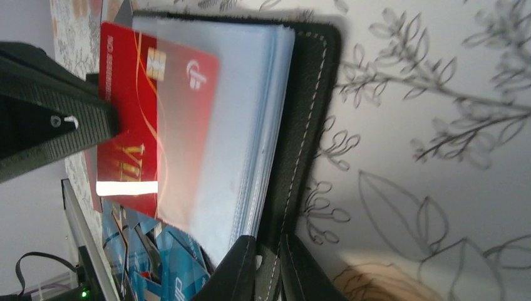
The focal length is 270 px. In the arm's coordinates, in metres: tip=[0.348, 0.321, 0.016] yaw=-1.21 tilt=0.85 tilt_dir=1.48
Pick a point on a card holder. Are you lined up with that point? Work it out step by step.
Card holder: at (317, 40)
Going straight down, the gripper lands at: (272, 248)
Error right in the image ≈ 0.019 m
Error up in the image ≈ 0.067 m
Image right, in the arm's axes = (cos(yaw), sin(yaw)) = (cos(-1.21), sin(-1.21)) = (0.353, -0.936)
Image up, in the arm's axes = (-sin(yaw), cos(yaw)) = (0.936, 0.353)
Move = error right × image right + error up × image up = 0.019 × (0.353, -0.936) + 0.067 × (0.936, 0.353) = (0.069, 0.006) m
Goal = tip + move = (0.348, 0.321) + (0.069, 0.006) = (0.417, 0.327) m
Length of the move = √(0.069² + 0.006²) = 0.069 m
Lined up (within 0.02 m)? 0.069 ≥ 0.02, so no
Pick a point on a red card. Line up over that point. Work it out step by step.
Red card: at (157, 73)
Going straight down, the gripper lands at: (272, 248)
Error right in the image ≈ -0.044 m
Error up in the image ≈ 0.065 m
Image right, in the arm's axes = (cos(yaw), sin(yaw)) = (cos(-1.21), sin(-1.21)) = (0.353, -0.936)
Image up, in the arm's axes = (-sin(yaw), cos(yaw)) = (0.936, 0.353)
Move = error right × image right + error up × image up = -0.044 × (0.353, -0.936) + 0.065 × (0.936, 0.353) = (0.045, 0.064) m
Goal = tip + move = (0.348, 0.321) + (0.045, 0.064) = (0.393, 0.385) m
Length of the move = √(0.045² + 0.064²) = 0.078 m
Lined up already (within 0.02 m)? 0.078 ≥ 0.02, so no
